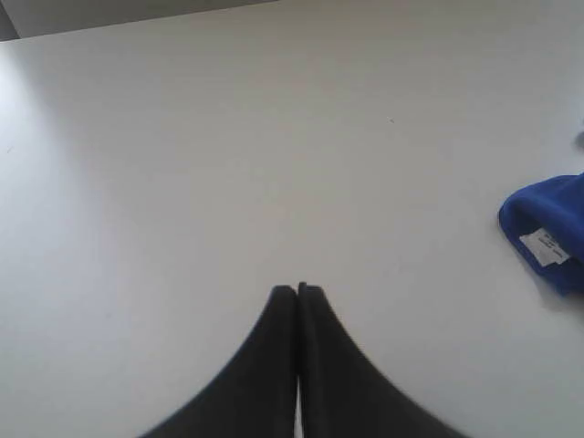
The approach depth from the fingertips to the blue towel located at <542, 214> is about 13.7 centimetres.
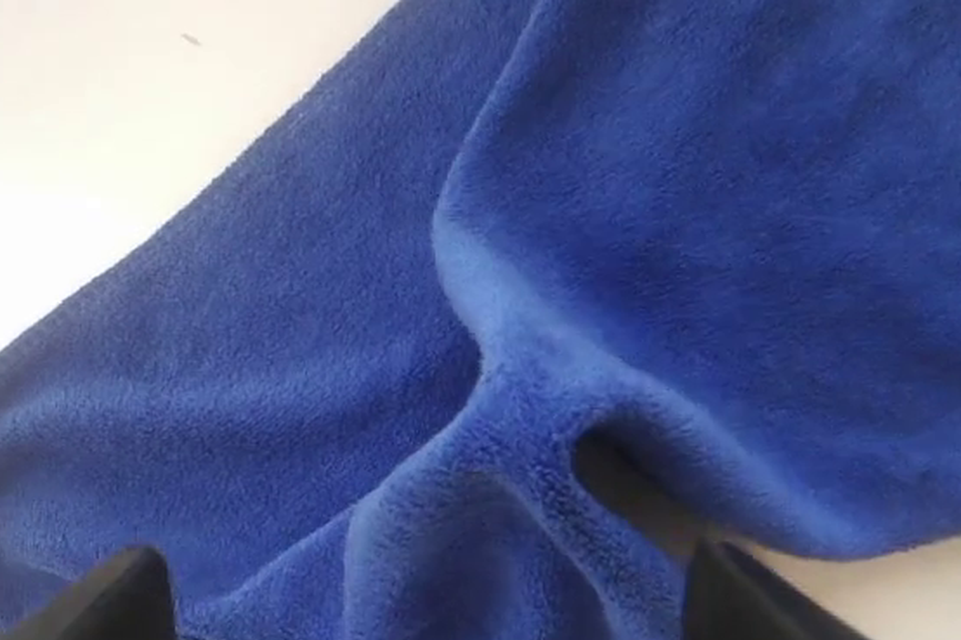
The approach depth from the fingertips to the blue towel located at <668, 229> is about 9.8 centimetres.
